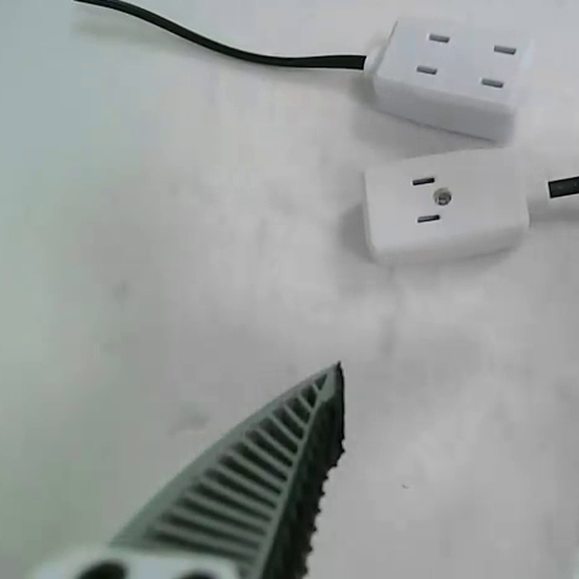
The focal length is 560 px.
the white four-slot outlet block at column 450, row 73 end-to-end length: 2 inches
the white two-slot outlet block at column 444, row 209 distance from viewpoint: 6 inches
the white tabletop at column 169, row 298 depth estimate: 7 inches
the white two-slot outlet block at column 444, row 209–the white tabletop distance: 4 inches
